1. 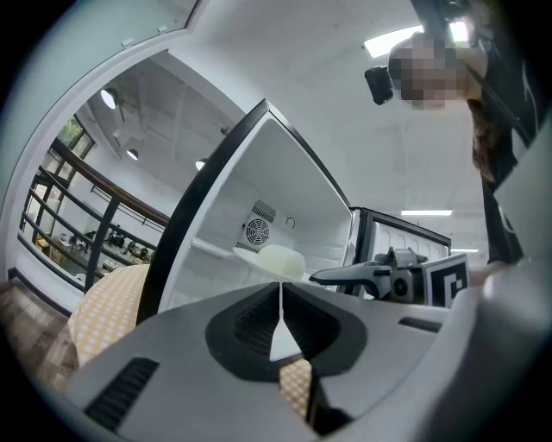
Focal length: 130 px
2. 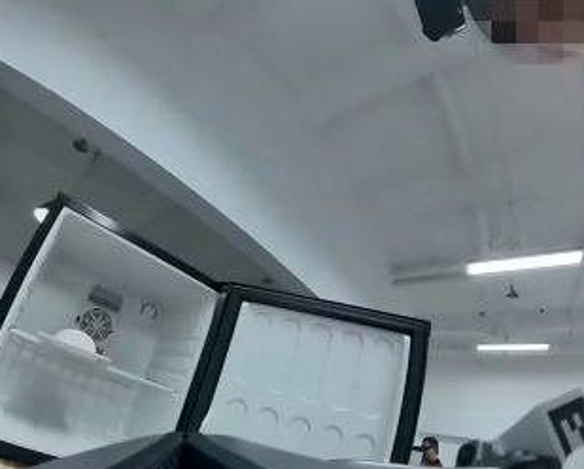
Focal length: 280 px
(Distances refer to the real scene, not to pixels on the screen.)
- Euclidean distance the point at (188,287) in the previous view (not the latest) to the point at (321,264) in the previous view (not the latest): 39.0 centimetres
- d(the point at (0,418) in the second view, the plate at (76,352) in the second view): 21.7 centimetres
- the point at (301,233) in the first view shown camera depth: 50.8 centimetres
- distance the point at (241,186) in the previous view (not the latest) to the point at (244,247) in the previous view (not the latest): 18.3 centimetres
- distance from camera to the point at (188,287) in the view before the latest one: 28.1 centimetres
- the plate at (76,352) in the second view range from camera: 36.6 centimetres
